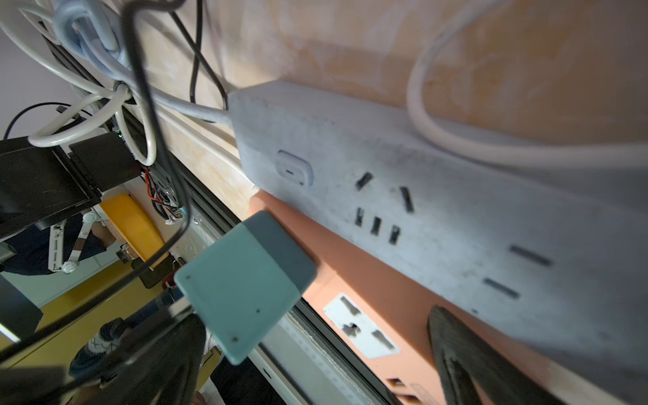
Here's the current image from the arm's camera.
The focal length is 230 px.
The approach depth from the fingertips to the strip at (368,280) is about 0.006 metres.
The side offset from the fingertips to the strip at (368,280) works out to 0.020 metres right.
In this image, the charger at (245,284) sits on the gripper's left.
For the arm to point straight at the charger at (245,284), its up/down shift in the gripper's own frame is 0.017 metres up.
